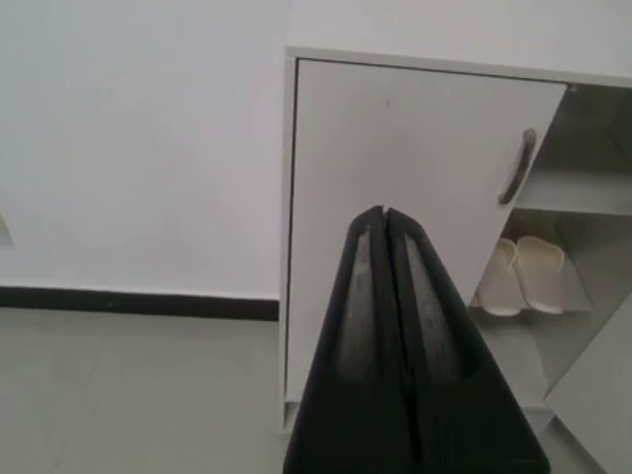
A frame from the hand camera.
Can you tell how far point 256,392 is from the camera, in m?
1.021 m
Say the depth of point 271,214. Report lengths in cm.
91.3 cm
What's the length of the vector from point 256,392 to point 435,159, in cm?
70.1 cm
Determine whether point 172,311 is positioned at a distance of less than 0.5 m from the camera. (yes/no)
no
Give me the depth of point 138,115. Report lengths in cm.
78.8 cm
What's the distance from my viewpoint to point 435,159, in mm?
490 mm
